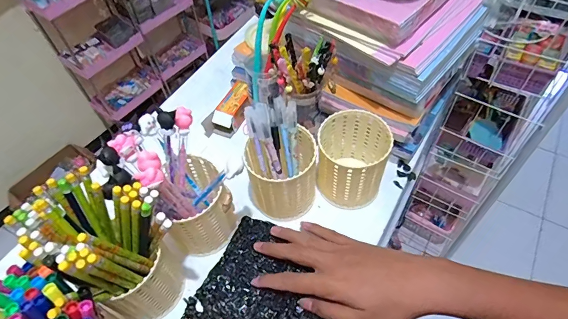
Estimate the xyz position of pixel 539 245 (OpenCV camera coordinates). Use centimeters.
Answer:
(117.1, 39.4, 170.9)

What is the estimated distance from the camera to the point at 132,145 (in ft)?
1.207

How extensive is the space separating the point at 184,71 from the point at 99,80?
61.9 centimetres

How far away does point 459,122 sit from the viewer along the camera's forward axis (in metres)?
1.033

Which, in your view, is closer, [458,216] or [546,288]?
[546,288]

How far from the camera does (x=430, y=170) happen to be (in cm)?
135.9

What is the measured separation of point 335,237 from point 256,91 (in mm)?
214

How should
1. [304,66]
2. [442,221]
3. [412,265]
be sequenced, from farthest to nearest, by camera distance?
1. [442,221]
2. [304,66]
3. [412,265]

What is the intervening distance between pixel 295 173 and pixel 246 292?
0.492 ft

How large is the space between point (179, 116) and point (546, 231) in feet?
6.024

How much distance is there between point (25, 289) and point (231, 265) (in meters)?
0.213

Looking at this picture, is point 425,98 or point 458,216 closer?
point 425,98

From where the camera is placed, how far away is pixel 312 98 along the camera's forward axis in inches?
17.78

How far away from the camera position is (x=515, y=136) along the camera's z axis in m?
1.062

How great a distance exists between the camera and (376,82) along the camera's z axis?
467 millimetres

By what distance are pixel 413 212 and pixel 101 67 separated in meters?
1.350

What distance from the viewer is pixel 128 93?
5.470 ft

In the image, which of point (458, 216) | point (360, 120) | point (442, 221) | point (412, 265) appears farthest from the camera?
point (442, 221)

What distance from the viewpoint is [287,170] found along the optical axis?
1.489 feet

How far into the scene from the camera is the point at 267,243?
17.50 inches

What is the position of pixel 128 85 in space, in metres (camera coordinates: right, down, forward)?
(-0.704, -0.336, 1.679)

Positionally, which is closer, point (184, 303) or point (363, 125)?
point (184, 303)

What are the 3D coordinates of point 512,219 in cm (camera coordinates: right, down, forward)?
(104.8, 27.4, 171.1)
